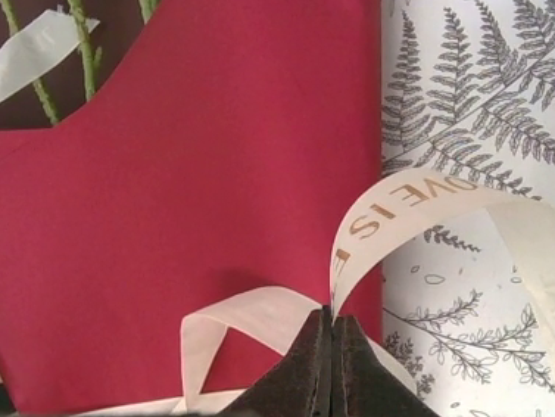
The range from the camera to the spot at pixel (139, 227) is 0.28 meters.
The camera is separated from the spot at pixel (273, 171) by 0.24 meters.
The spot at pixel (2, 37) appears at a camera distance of 0.38 meters.
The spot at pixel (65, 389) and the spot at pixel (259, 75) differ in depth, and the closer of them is the spot at pixel (259, 75).
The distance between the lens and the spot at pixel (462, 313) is 0.23 meters.
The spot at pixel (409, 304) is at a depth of 0.24 meters.
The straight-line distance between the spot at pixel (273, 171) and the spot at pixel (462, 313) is 0.10 meters.
